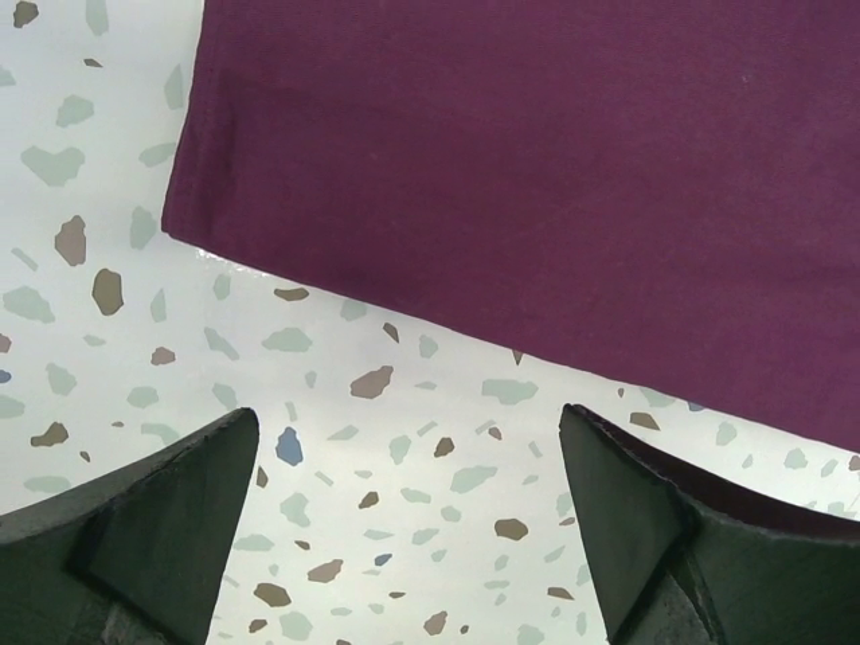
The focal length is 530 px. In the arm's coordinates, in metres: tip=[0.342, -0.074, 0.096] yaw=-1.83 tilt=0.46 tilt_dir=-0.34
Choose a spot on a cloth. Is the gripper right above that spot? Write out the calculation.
Cloth: at (610, 188)
Going straight down, the gripper lands at: (409, 311)
Offset right in the image ≈ 0.080 m
Offset up in the image ≈ 0.052 m
Image right, in the arm's axes = (cos(yaw), sin(yaw)) = (cos(-1.83), sin(-1.83)) = (-0.256, -0.967)
Image up, in the arm's axes = (-sin(yaw), cos(yaw)) = (0.967, -0.256)
Move = offset right · image right + offset up · image up = 0.080 · (-0.256, -0.967) + 0.052 · (0.967, -0.256) = (0.030, -0.091) m
Target = tip + move = (0.342, -0.074) + (0.030, -0.091) = (0.372, -0.165) m
Distance to move = √(0.030² + (-0.091)²) = 0.096 m
Lined up (within 0.02 m)? 0.096 ≥ 0.02, so no
